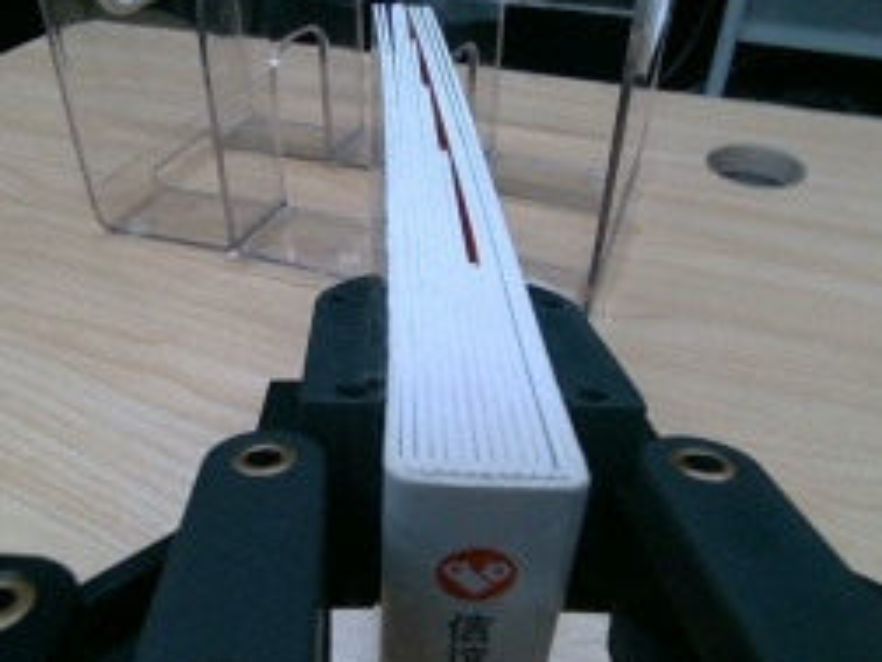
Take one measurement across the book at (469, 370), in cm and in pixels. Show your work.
True size: about 1.7 cm
Edges: (388, 371), (552, 370)
Apparent size = sqrt((552 - 388)^2 + (371 - 370)^2) = 164 px
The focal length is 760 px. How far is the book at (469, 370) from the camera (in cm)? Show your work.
Depth = focal length * true size / apparent size = 760 * 1.7 / 164 = 7.9 cm
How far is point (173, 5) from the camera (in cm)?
38.8
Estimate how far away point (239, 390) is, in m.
0.287
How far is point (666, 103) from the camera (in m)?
0.473
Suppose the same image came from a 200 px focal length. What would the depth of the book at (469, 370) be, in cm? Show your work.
Depth = focal length * true size / apparent size = 200 * 1.7 / 164 = 2.1 cm
